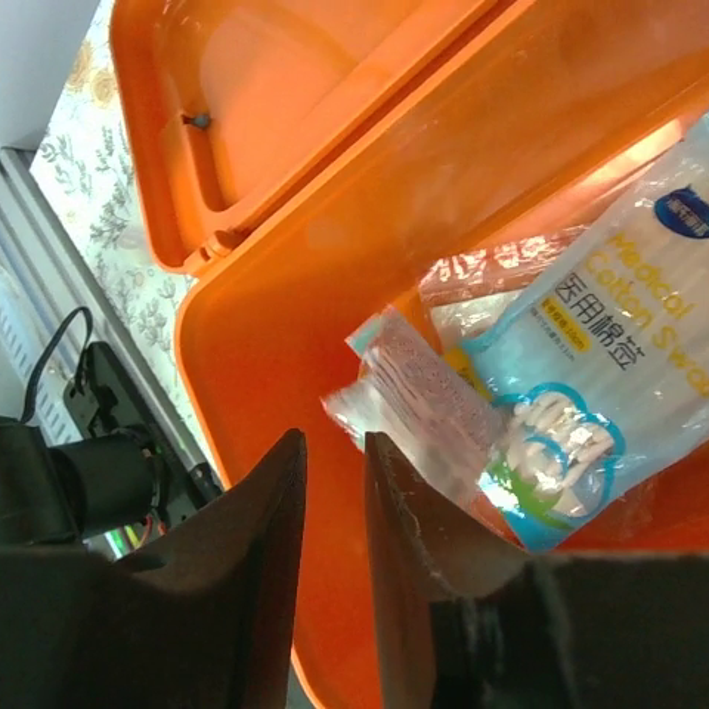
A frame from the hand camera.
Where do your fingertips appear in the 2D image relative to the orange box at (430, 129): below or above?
below

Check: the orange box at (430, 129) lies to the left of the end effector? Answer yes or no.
no

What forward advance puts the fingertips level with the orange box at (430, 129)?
about 8.8 centimeters

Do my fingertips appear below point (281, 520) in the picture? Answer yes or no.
no

